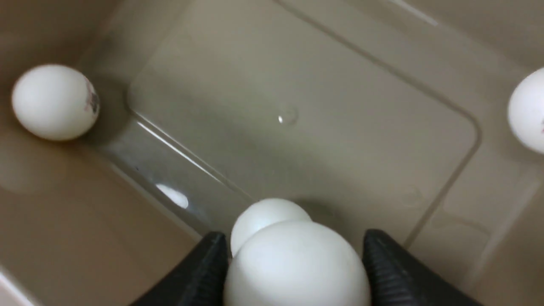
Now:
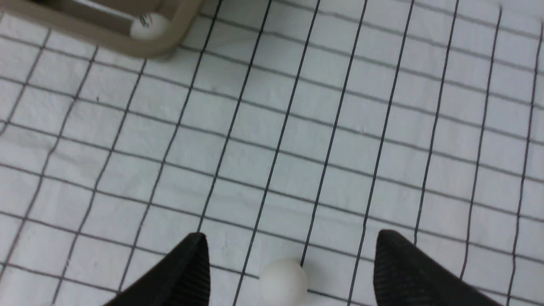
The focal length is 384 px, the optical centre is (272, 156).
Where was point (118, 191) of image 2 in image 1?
out of view
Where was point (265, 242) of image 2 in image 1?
out of view
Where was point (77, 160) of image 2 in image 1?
out of view
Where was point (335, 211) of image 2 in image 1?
out of view
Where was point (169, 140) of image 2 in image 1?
out of view
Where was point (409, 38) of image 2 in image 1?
out of view
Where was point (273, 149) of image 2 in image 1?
out of view
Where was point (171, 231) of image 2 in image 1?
out of view
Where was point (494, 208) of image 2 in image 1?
out of view
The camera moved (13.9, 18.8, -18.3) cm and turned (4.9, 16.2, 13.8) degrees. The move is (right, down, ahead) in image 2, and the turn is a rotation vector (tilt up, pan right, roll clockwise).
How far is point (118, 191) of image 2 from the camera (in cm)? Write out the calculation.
Match in image 1: out of view, so can't triangulate
Depth by eye ~ 35.0 cm
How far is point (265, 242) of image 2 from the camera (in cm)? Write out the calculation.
Match in image 1: out of view, so can't triangulate
Depth by eye ~ 35.4 cm
